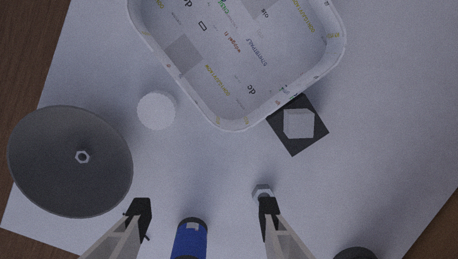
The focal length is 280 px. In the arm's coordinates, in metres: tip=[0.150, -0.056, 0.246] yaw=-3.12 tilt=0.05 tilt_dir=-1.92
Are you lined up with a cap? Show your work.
Cap: at (157, 110)
Where the gripper would land: (214, 103)
Offset right in the picture ≈ -0.079 m
Offset up in the picture ≈ -0.005 m
Picture right, in the arm's axes = (cos(yaw), sin(yaw)) = (cos(-3.12), sin(-3.12)) = (-1.000, -0.022)
Picture up, in the arm's axes = (-sin(yaw), cos(yaw)) = (0.022, -1.000)
Move = offset right · picture right + offset up · picture up = -0.079 · (-1.000, -0.022) + (-0.005) · (0.022, -1.000) = (0.079, 0.007) m
Goal = tip + move = (0.150, -0.056) + (0.079, 0.007) = (0.229, -0.049) m
Distance to move = √(0.079² + 0.007²) = 0.079 m
Lined up (within 0.02 m)? 0.079 ≥ 0.02, so no
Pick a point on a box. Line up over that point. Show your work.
Box: at (296, 143)
Where the gripper would land: (214, 103)
Offset right in the picture ≈ 0.112 m
Offset up in the picture ≈ -0.045 m
Picture right, in the arm's axes = (cos(yaw), sin(yaw)) = (cos(-3.12), sin(-3.12)) = (-1.000, -0.022)
Picture up, in the arm's axes = (-sin(yaw), cos(yaw)) = (0.022, -1.000)
Move = offset right · picture right + offset up · picture up = 0.112 · (-1.000, -0.022) + (-0.045) · (0.022, -1.000) = (-0.113, 0.043) m
Goal = tip + move = (0.150, -0.056) + (-0.113, 0.043) = (0.037, -0.013) m
Distance to move = √((-0.113)² + 0.043²) = 0.121 m
Lined up already (within 0.02 m)? 0.121 ≥ 0.02, so no
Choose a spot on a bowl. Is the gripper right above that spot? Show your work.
Bowl: at (58, 167)
Where the gripper would land: (214, 103)
Offset right in the picture ≈ -0.240 m
Offset up in the picture ≈ -0.098 m
Picture right, in the arm's axes = (cos(yaw), sin(yaw)) = (cos(-3.12), sin(-3.12)) = (-1.000, -0.022)
Picture up, in the arm's axes = (-sin(yaw), cos(yaw)) = (0.022, -1.000)
Move = offset right · picture right + offset up · picture up = -0.240 · (-1.000, -0.022) + (-0.098) · (0.022, -1.000) = (0.238, 0.103) m
Goal = tip + move = (0.150, -0.056) + (0.238, 0.103) = (0.388, 0.047) m
Distance to move = √(0.238² + 0.103²) = 0.259 m
Lined up (within 0.02 m)? 0.259 ≥ 0.02, so no
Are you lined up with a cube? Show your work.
Cube: at (298, 123)
Where the gripper would land: (214, 103)
Offset right in the picture ≈ 0.104 m
Offset up in the picture ≈ -0.009 m
Picture right, in the arm's axes = (cos(yaw), sin(yaw)) = (cos(-3.12), sin(-3.12)) = (-1.000, -0.022)
Picture up, in the arm's axes = (-sin(yaw), cos(yaw)) = (0.022, -1.000)
Move = offset right · picture right + offset up · picture up = 0.104 · (-1.000, -0.022) + (-0.009) · (0.022, -1.000) = (-0.104, 0.007) m
Goal = tip + move = (0.150, -0.056) + (-0.104, 0.007) = (0.046, -0.049) m
Distance to move = √((-0.104)² + 0.007²) = 0.104 m
Lined up (within 0.02 m)? 0.104 ≥ 0.02, so no
